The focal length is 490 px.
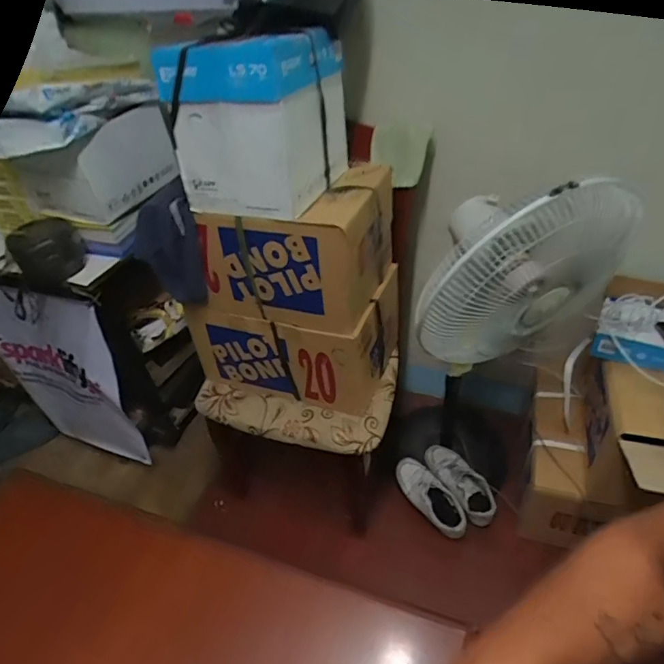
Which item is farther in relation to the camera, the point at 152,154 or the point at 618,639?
the point at 152,154

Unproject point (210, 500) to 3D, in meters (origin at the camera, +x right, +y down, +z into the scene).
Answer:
(-0.370, 0.512, 1.504)

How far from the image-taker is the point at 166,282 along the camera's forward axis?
41.81 inches

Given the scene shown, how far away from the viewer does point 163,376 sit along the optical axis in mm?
1484

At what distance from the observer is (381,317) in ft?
3.747

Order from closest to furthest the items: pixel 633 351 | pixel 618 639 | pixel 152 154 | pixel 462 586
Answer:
pixel 618 639
pixel 633 351
pixel 152 154
pixel 462 586

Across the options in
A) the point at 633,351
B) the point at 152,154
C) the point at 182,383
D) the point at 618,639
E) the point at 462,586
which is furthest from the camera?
the point at 182,383

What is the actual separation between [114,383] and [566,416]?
3.928 ft

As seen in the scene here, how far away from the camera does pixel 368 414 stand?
1.154 m

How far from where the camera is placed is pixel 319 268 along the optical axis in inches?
36.39

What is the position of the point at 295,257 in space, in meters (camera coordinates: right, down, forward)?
(-0.069, -0.141, 0.930)

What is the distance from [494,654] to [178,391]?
1.390 meters

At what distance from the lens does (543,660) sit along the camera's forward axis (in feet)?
1.108

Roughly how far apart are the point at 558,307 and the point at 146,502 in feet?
4.167

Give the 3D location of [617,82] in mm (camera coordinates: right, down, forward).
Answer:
(241, -211, 416)

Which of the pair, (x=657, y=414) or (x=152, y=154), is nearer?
(x=657, y=414)

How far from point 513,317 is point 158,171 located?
3.015ft

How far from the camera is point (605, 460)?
1.017 metres

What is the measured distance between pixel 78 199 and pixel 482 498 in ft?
4.164

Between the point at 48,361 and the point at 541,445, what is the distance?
141.8 cm

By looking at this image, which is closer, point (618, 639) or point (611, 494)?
point (618, 639)

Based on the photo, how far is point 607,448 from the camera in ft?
3.296

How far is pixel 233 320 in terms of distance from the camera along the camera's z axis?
1102mm
